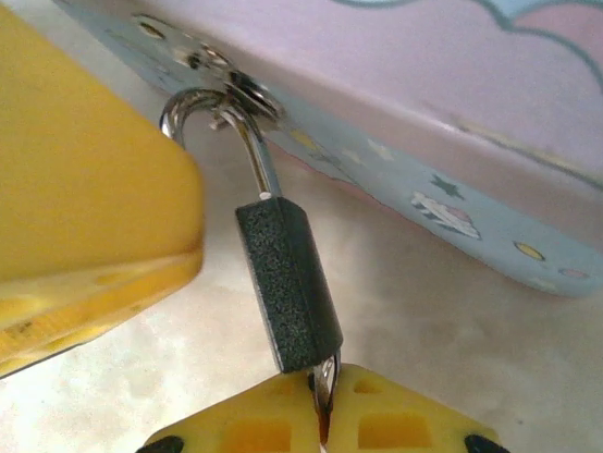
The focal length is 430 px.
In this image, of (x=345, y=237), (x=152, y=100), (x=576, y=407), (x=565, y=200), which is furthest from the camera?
(x=152, y=100)

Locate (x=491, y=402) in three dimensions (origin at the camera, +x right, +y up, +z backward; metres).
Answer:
(0.046, -0.043, -0.102)

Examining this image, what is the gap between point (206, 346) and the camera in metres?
0.131

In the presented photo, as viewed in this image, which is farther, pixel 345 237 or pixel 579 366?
pixel 345 237

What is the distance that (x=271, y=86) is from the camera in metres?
0.071

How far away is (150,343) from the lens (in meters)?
0.137

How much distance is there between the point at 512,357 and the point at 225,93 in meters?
0.091

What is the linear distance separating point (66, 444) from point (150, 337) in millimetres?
44

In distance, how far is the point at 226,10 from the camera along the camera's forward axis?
6.2cm

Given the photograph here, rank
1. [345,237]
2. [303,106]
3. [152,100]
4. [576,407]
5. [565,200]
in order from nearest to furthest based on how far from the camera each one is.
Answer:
1. [565,200]
2. [303,106]
3. [576,407]
4. [345,237]
5. [152,100]

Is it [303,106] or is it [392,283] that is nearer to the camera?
[303,106]

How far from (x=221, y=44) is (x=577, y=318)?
0.326ft

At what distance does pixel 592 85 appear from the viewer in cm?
4.3

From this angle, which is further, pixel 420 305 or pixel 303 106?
pixel 420 305

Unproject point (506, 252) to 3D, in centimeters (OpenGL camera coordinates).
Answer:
(4.1, -0.5, -8.4)

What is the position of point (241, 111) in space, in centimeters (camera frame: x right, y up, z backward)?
(-1.3, 2.4, -9.0)

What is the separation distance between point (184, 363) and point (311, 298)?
7.3cm

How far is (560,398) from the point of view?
0.097 m

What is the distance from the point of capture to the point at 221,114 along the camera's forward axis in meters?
0.093

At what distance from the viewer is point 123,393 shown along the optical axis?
136 mm

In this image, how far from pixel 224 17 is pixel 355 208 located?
0.243 ft

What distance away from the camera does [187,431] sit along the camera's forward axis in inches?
2.59

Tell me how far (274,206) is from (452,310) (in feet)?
0.199
